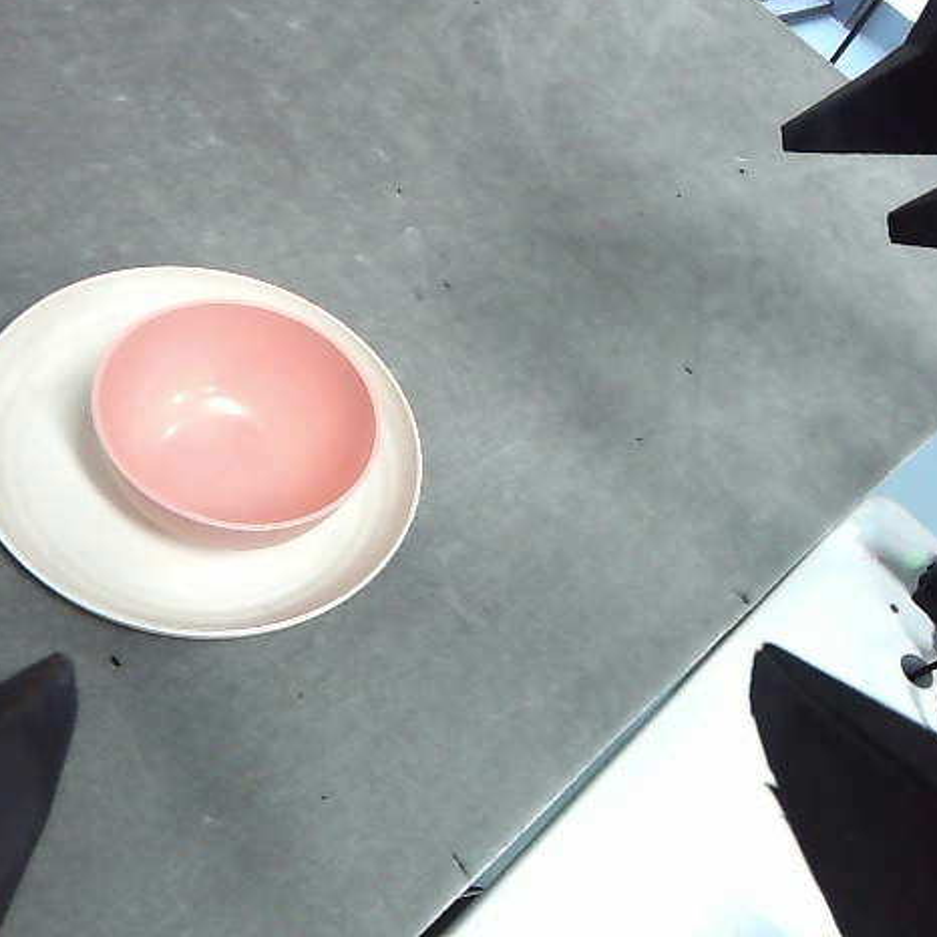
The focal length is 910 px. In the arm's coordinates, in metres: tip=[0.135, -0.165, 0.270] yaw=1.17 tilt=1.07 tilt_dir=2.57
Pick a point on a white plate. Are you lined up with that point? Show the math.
White plate: at (47, 495)
Going straight down, the gripper lands: below the image
Error right in the image ≈ -0.094 m
Error up in the image ≈ 0.182 m
Image right, in the arm's axes = (cos(yaw), sin(yaw)) = (cos(1.17), sin(1.17)) = (0.390, 0.921)
Image up, in the arm's axes = (-sin(yaw), cos(yaw)) = (-0.921, 0.390)
Move = error right · image right + error up · image up = -0.094 · (0.390, 0.921) + 0.182 · (-0.921, 0.390) = (-0.204, -0.016) m
Goal = tip + move = (0.135, -0.165) + (-0.204, -0.016) = (-0.069, -0.181) m
Distance to move = √((-0.204)² + (-0.016)²) = 0.205 m
Lined up (within 0.02 m)? 0.205 ≥ 0.02, so no
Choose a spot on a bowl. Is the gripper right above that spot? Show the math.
Bowl: at (234, 419)
Going straight down, the gripper lands: below the image
Error right in the image ≈ -0.023 m
Error up in the image ≈ 0.240 m
Image right, in the arm's axes = (cos(yaw), sin(yaw)) = (cos(1.17), sin(1.17)) = (0.390, 0.921)
Image up, in the arm's axes = (-sin(yaw), cos(yaw)) = (-0.921, 0.390)
Move = error right · image right + error up · image up = -0.023 · (0.390, 0.921) + 0.240 · (-0.921, 0.390) = (-0.230, 0.072) m
Goal = tip + move = (0.135, -0.165) + (-0.230, 0.072) = (-0.095, -0.093) m
Distance to move = √((-0.230)² + 0.072²) = 0.241 m
Lined up (within 0.02 m)? 0.241 ≥ 0.02, so no
